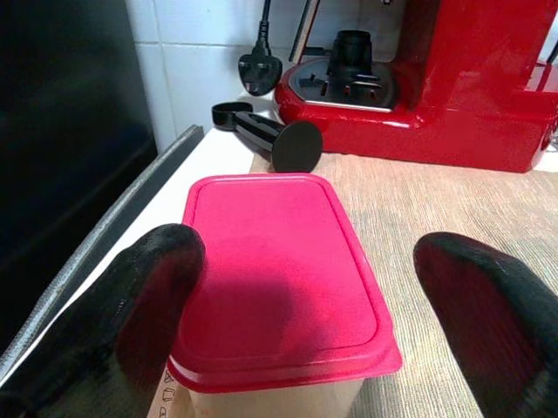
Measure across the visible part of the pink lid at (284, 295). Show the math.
Actual size ≈ 5.8 cm
Edges: (192, 295), (382, 295)
Apparent size = 382 − 192 = 190 px
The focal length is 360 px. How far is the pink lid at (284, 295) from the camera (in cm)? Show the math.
Depth = focal length × actual size / apparent size = 360 × 5.8 / 190 = 11.0 cm
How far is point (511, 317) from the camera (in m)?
0.064
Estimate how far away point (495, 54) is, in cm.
26.8
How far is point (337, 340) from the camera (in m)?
0.098
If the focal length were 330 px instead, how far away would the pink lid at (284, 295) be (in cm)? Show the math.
Depth = focal length × actual size / apparent size = 330 × 5.8 / 190 = 10.1 cm
